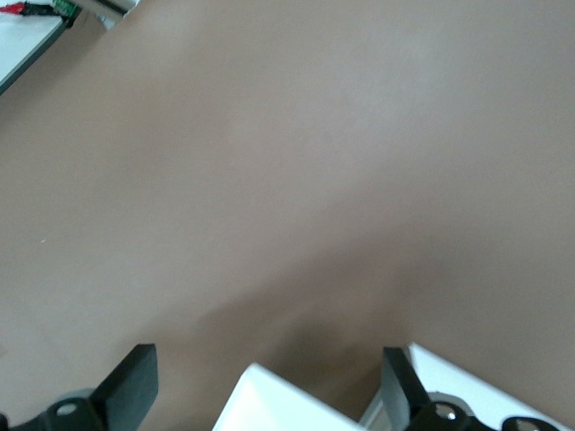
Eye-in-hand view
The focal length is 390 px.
The depth of point <332, 131> exceeds that of point <50, 426> by 0.376 m.
In this image, the depth of point <344, 125> is roughly 0.474 m.
Point <98, 353> is at a depth of 0.605 m.
Of the two, point <518, 282> and point <181, 280>, the farther is point <181, 280>.
The estimated depth of point <293, 279> from the camera is 0.522 m.
